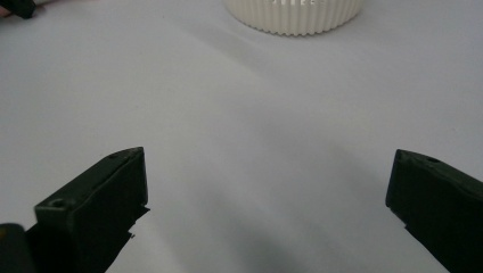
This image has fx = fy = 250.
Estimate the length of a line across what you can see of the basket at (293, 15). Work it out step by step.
Physical size ≈ 10.5 cm
Edges: (237, 18), (351, 18)
Size in the image = 351 - 237 = 114 px
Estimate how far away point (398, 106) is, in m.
0.169
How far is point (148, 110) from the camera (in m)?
0.198
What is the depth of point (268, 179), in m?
0.152
